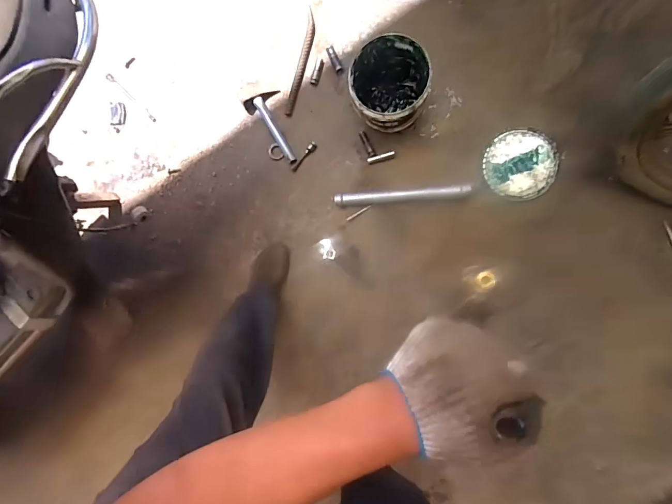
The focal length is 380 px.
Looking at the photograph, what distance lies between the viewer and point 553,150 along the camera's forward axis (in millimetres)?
1023

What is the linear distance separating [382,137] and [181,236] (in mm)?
684

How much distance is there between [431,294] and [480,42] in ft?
2.304

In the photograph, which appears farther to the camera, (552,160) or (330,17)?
(330,17)

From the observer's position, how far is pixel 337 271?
113.0 centimetres

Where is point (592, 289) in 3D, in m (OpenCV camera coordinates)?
(0.682, 0.100, 1.003)

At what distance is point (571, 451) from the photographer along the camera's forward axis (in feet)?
3.382

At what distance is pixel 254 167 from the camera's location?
1.159 meters

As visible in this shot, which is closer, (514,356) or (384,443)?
(384,443)

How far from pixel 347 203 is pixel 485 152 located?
1.354ft

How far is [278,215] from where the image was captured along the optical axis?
116.1 centimetres

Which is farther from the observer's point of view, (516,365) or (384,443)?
(516,365)

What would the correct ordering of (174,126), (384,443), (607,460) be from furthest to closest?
(174,126), (607,460), (384,443)

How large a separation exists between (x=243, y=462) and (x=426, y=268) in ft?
2.846

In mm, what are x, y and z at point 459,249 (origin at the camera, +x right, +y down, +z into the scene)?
(342, -6, 1046)

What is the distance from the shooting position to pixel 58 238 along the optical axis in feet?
2.113

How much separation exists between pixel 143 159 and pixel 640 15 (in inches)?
57.97

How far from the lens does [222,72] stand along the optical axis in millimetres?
1203

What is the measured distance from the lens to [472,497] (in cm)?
108.0

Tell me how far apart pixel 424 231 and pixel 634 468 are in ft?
2.705

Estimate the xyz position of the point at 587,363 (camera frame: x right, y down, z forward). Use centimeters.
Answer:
(67.2, 29.9, 100.9)

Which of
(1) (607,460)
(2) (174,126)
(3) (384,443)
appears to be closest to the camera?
(3) (384,443)

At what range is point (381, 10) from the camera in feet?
3.682
